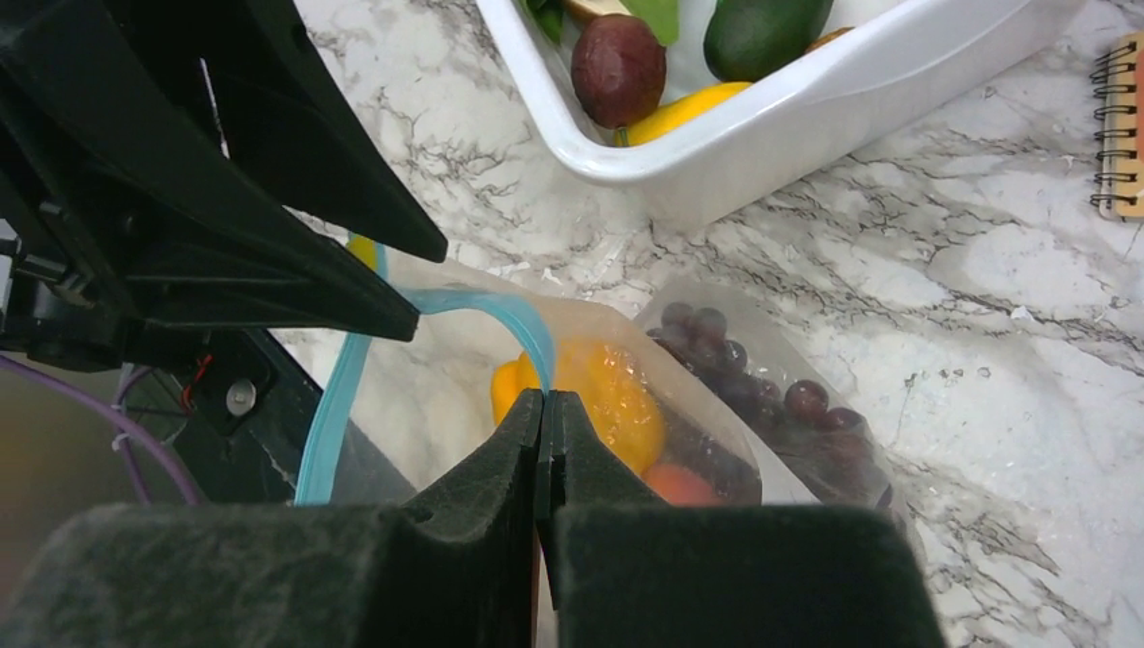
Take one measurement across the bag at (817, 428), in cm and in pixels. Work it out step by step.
Physical span ≈ 18.8 cm
Edge pixels: (667, 284), (909, 516)
Span in pixels = sqrt((909 - 667)^2 + (516 - 284)^2) = 335 px
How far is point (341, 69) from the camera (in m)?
0.519
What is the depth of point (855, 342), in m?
0.335
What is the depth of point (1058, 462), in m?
0.292
